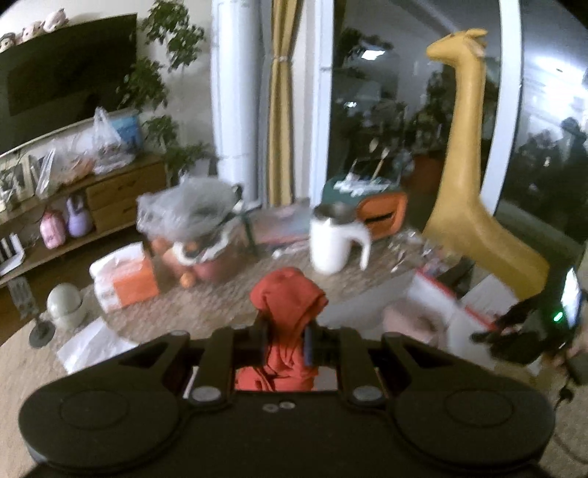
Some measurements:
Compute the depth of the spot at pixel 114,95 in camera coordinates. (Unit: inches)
46.6 in
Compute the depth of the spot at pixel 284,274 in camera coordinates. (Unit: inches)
5.4 in
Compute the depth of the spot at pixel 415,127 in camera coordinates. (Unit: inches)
108.8 in
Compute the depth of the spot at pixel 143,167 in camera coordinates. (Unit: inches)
53.6 in
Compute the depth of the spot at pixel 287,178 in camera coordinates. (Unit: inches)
70.2 in
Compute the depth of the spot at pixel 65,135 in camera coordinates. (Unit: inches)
45.7 in
